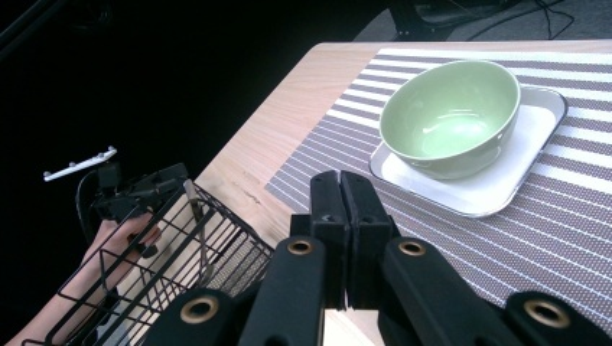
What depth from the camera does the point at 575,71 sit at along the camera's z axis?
1.023 feet

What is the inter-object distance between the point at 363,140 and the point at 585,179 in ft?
0.751

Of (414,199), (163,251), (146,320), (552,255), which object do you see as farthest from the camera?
(163,251)

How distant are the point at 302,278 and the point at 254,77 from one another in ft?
4.237

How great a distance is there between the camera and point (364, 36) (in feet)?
5.832

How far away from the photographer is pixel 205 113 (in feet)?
3.909

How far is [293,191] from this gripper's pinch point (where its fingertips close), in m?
0.323

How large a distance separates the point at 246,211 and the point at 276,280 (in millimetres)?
416

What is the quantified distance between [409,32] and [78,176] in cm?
156.7

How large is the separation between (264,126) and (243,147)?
0.057 meters

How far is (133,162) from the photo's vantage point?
1.094 metres

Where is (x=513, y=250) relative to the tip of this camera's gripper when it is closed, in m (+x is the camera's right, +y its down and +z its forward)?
(0.157, 0.056, 0.137)

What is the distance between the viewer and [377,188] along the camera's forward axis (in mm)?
360

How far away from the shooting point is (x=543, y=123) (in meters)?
0.295

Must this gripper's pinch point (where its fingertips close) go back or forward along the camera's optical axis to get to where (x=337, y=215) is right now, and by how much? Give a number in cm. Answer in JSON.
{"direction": "back", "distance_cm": 3.1}

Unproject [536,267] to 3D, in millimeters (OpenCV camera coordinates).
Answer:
(174, 72, 235)

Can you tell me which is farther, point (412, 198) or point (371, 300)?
point (412, 198)

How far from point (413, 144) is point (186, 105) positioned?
997 mm

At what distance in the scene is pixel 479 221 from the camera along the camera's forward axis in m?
0.276

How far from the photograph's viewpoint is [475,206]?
284mm

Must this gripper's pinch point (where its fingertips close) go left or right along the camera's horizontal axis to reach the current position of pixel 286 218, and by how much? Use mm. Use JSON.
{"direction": "left", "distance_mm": 34}

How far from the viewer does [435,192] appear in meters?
0.314

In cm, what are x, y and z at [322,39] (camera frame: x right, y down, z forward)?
(7.8, -61.2, 143.7)

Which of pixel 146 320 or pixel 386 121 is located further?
pixel 146 320

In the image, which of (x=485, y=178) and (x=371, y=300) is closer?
(x=371, y=300)

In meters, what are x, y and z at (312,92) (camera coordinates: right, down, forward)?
(0.012, -0.142, 0.560)

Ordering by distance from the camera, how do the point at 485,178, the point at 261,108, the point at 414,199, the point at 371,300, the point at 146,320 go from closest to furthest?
the point at 371,300 < the point at 485,178 < the point at 414,199 < the point at 146,320 < the point at 261,108
